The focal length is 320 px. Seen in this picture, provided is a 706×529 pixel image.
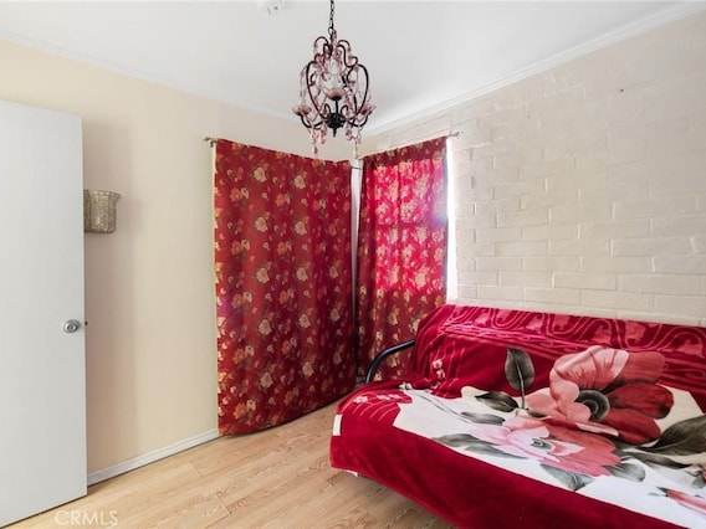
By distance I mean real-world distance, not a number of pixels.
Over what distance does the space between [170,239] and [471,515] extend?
6.85 ft

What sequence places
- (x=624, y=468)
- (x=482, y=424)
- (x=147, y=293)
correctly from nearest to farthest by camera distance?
1. (x=624, y=468)
2. (x=482, y=424)
3. (x=147, y=293)

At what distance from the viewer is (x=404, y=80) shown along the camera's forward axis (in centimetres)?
209

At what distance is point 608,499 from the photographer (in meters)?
1.02

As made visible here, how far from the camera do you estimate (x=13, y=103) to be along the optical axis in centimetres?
146

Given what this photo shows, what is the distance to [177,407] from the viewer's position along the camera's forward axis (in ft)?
6.62

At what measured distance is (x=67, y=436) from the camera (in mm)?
1569

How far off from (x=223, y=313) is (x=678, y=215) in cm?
249

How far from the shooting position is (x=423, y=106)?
8.00 ft

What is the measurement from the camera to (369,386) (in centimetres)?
188

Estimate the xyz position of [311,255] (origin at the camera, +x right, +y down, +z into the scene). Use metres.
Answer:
(-0.33, -0.07, 2.52)

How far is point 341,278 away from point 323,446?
126 cm

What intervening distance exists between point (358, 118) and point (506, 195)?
1.25 meters

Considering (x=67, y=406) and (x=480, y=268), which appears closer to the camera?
(x=67, y=406)

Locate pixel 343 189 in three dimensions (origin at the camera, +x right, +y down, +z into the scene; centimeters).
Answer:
(-8, -65, 275)

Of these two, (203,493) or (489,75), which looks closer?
(203,493)

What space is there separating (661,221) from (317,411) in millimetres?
2439

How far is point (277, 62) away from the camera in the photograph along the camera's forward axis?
1865mm

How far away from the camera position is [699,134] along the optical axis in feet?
4.85

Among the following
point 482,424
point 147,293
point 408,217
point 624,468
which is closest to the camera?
point 624,468

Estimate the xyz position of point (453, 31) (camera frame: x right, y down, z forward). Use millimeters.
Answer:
(509, -1190, 1648)

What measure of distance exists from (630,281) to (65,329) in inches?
112

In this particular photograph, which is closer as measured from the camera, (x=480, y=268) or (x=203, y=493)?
(x=203, y=493)
